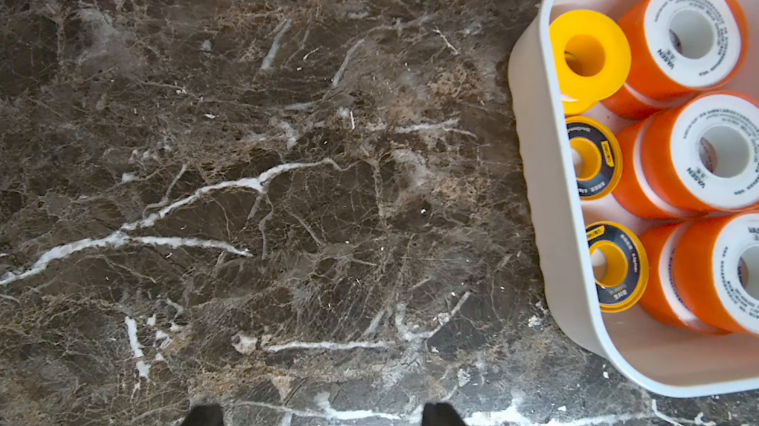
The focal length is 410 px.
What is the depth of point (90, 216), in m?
0.280
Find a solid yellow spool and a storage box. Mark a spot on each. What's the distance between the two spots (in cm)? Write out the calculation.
Solid yellow spool: at (587, 39), depth ≈ 26.7 cm
Storage box: at (680, 363), depth ≈ 24.7 cm
Difference across the image ≈ 19.7 cm
Depth difference = 26.7 - 24.7 = 2.0 cm
Total distance = √(difference across the image² + depth difference²) = √(19.7² + 2.0²) = 19.8 cm
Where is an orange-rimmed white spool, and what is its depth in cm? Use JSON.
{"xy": [744, 265], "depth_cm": 25.9}
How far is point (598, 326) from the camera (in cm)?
22.2
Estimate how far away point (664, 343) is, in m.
0.273
